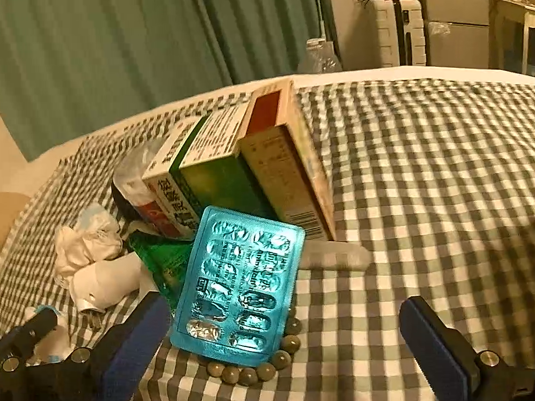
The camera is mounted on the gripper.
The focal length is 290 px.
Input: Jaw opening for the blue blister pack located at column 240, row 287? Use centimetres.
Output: It's about 6.8 centimetres across.
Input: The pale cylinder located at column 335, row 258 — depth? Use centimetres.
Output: Around 20.0 centimetres.
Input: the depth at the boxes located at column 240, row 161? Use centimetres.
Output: Looks like 16.4 centimetres.
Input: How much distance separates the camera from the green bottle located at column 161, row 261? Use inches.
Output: It's about 7.3 inches away.
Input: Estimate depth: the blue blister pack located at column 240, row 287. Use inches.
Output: Depth: 6.6 inches.
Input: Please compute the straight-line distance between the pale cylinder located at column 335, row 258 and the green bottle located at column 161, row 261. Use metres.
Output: Looks like 0.122 metres.
